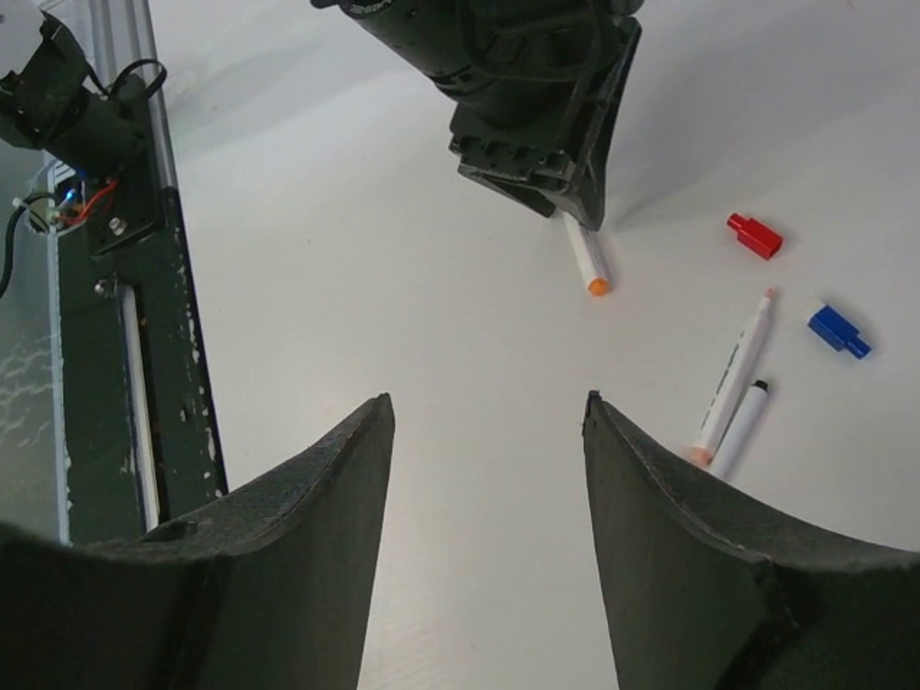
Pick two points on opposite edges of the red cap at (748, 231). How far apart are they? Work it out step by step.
Actual span ≈ 3.5 cm
Endpoints: (729, 218), (778, 251)
Span in the image = √((778 - 729)² + (251 - 218)²) = 59 px
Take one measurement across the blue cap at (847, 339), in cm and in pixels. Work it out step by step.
Actual span ≈ 3.4 cm
Endpoints: (815, 313), (866, 355)
Span in the image = √((866 - 815)² + (355 - 313)²) = 66 px
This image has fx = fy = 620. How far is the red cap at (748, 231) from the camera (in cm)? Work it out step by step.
Distance from the camera = focal length · actual span / span in the image = 620 · 3.5 / 59 = 36.8 cm
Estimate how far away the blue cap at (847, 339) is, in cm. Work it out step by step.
Distance from the camera = focal length · actual span / span in the image = 620 · 3.4 / 66 = 31.9 cm
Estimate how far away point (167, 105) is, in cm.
58.4
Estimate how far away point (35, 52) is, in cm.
43.7
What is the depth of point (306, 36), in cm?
56.7
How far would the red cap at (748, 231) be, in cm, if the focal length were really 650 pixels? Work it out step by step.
Distance from the camera = focal length · actual span / span in the image = 650 · 3.5 / 59 = 38.6 cm
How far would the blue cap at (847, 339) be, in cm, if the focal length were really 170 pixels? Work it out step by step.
Distance from the camera = focal length · actual span / span in the image = 170 · 3.4 / 66 = 8.8 cm
